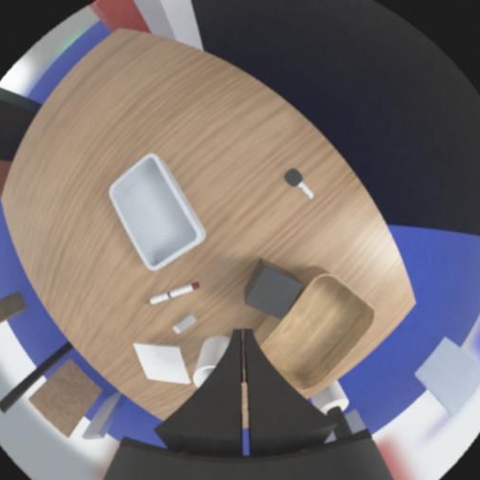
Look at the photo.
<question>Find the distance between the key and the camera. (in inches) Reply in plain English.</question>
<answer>Roughly 9.4 in.</answer>
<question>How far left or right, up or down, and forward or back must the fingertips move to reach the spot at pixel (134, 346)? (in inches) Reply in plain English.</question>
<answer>Looks like 8.4 in left, 5.9 in down and 6.1 in forward.</answer>
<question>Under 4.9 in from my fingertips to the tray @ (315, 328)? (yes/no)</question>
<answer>No</answer>
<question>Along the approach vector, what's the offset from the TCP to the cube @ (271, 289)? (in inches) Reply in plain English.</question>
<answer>Approximately 3.8 in.</answer>
